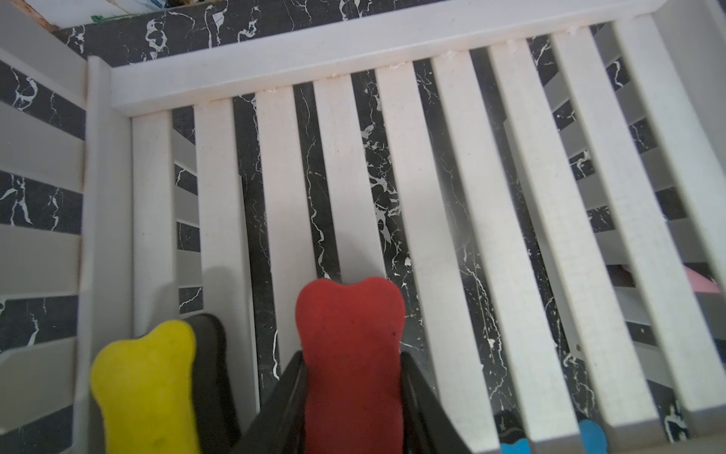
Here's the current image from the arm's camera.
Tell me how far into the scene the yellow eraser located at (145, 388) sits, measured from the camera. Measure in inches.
Roughly 3.4 in.
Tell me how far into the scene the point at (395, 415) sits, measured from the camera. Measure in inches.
Roughly 3.1 in.
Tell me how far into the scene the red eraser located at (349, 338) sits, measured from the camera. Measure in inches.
Roughly 3.3 in.
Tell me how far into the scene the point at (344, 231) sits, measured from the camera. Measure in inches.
Roughly 4.4 in.
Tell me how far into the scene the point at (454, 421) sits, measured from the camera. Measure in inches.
Roughly 3.8 in.
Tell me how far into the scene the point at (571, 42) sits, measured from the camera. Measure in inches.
Roughly 4.9 in.
